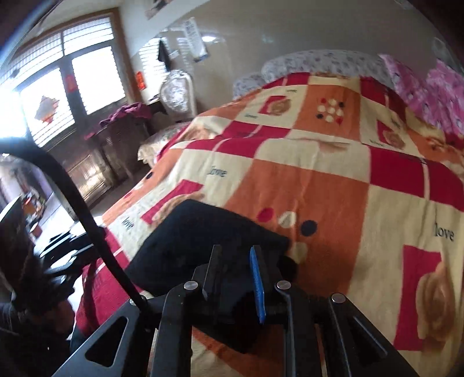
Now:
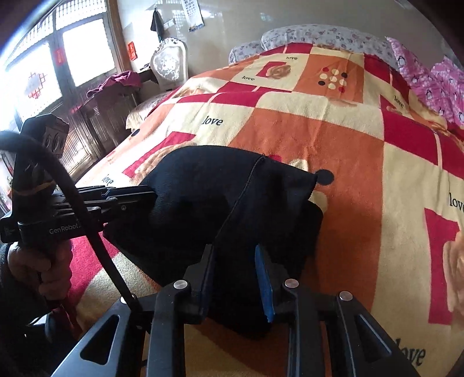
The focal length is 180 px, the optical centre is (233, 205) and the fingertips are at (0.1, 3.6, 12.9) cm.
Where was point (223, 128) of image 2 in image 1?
[226, 179]
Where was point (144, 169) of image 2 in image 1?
[160, 217]
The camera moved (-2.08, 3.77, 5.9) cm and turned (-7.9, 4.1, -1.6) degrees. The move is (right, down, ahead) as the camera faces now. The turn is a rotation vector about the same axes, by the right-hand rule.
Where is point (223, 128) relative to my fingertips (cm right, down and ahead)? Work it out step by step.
Match in image 1: (226, 179)
Lens distortion: too large to triangulate
Depth ≈ 32.0 cm
Right of the camera ≈ -1.8 cm
Down from the camera ≈ -14.9 cm
Offset = (right, down, depth) − fingertips = (-1.8, -14.9, 32.0) − (0.1, 3.6, 12.9) = (-1.9, -18.5, 19.1) cm
Is that point where the fingertips would close? no
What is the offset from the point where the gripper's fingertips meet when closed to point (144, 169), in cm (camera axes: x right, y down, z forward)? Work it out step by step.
Match in image 1: (160, 217)
Lens distortion: too large to triangulate
Depth ≈ 29.4 cm
Right of the camera ≈ -16.1 cm
Down from the camera ≈ -6.6 cm
Offset = (right, down, depth) − fingertips = (-16.1, -6.6, 29.4) − (0.1, 3.6, 12.9) = (-16.2, -10.2, 16.5) cm
Is that point where the fingertips would close? no
